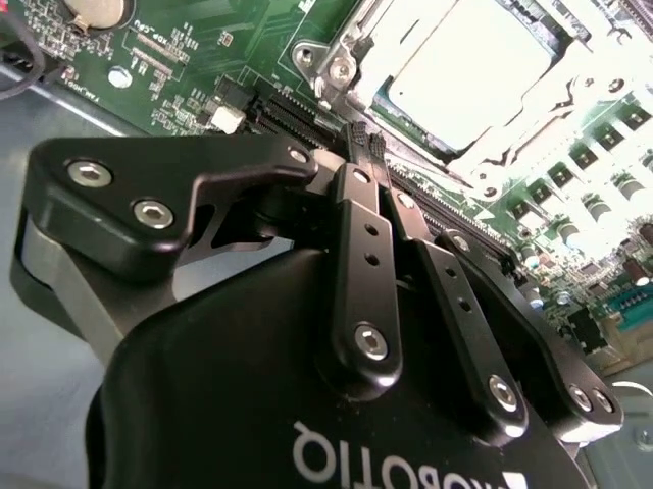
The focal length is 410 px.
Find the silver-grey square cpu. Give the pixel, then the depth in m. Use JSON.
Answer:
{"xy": [470, 66], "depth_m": 0.132}

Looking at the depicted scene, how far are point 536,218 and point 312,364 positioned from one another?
0.141 m

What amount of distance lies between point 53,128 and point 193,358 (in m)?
0.122

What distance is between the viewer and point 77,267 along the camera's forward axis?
0.072 meters

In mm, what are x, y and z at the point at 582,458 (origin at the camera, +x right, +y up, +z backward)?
(111, -93, -172)

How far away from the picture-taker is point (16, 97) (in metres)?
0.138

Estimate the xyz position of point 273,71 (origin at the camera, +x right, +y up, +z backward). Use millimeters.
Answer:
(-18, 61, -144)

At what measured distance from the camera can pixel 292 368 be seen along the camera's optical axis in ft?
0.226

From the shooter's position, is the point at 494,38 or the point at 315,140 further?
the point at 315,140

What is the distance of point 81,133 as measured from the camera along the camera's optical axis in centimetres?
14.6

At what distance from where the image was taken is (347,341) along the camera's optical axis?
2.71 inches

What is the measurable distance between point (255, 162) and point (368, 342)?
5.7 cm

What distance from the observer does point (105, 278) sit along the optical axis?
0.074 metres

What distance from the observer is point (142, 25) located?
136mm

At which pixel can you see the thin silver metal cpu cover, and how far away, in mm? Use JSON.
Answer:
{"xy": [407, 45], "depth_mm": 129}

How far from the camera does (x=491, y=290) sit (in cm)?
11.4

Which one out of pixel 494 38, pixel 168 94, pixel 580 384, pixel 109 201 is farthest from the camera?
pixel 168 94

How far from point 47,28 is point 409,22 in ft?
0.404

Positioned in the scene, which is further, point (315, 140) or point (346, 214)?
point (315, 140)
